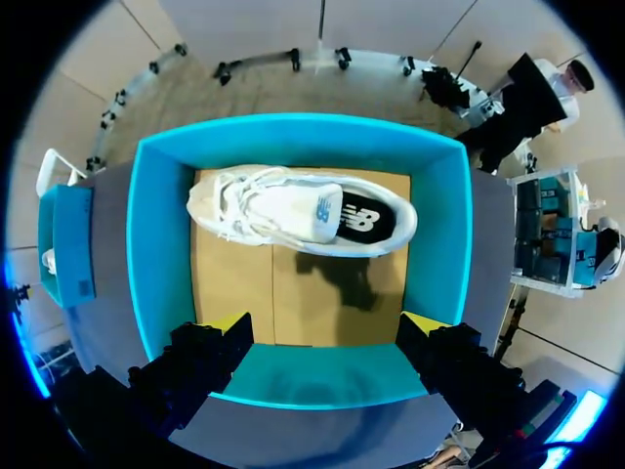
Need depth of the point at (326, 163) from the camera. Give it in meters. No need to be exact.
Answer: 0.28 meters.
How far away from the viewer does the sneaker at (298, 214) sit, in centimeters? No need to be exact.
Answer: 21 centimeters.
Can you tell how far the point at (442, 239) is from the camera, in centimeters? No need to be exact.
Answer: 22 centimeters.
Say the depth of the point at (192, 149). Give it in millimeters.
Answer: 197 millimeters.
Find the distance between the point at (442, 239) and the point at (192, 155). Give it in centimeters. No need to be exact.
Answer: 34 centimeters.
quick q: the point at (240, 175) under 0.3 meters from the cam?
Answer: Yes.
